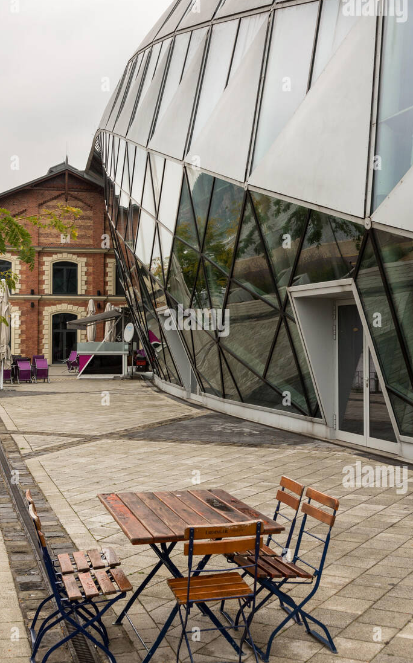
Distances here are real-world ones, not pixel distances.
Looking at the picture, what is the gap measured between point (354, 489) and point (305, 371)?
3.91 m

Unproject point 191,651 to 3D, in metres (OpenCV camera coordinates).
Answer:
(-0.09, 1.96, 4.10)

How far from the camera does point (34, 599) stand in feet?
15.9

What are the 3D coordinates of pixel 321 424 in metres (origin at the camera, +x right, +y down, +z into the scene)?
(2.01, 1.62, 11.82)

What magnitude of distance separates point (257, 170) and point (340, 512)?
651 centimetres

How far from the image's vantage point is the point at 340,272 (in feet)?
33.6

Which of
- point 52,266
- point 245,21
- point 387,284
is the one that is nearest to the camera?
point 387,284

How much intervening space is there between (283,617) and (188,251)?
36.5ft

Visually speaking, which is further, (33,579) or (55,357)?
(55,357)

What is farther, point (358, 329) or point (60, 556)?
point (358, 329)

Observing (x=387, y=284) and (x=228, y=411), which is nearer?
(x=387, y=284)

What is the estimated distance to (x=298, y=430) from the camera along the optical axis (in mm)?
12460

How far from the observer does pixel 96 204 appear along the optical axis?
42653 mm

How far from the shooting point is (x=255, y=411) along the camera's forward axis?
1399 centimetres

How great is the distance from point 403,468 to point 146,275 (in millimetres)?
12047

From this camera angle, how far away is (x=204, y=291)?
47.4 feet

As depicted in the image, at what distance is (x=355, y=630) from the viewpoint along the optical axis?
14.2 ft

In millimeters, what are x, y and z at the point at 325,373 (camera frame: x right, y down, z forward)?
(2018, 709, 11539)

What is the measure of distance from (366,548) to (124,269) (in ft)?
66.9

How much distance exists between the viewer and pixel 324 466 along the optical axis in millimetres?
9433

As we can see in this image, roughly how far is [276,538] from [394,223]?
4.46 meters

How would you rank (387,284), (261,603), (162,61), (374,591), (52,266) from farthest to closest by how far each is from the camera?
(52,266)
(162,61)
(387,284)
(374,591)
(261,603)

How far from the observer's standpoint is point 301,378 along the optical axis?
1197cm
